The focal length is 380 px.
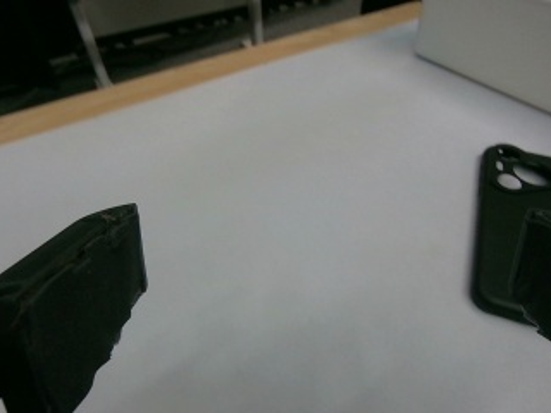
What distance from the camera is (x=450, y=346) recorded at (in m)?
0.199

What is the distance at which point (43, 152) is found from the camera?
13.24 inches

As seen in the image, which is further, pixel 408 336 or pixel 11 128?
pixel 11 128

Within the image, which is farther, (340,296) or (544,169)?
(544,169)

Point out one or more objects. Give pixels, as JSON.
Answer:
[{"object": "black case", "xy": [527, 203]}]

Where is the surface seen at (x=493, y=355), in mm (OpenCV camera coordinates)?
(117, 80, 194)

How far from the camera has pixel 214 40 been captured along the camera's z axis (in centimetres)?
205.6

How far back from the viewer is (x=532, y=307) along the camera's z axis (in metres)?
0.081

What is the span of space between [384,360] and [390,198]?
12.6 cm

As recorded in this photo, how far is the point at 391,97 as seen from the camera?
15.26 inches

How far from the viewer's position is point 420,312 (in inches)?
8.45

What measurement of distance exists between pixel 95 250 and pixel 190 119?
0.312m

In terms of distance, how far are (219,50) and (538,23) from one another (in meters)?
1.841

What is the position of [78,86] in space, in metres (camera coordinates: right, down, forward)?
(-0.893, -0.544, 1.733)

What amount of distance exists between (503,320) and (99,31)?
173.0 cm

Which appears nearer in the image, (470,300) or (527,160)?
(470,300)

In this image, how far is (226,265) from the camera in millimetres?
244

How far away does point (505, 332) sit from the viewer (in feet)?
0.666
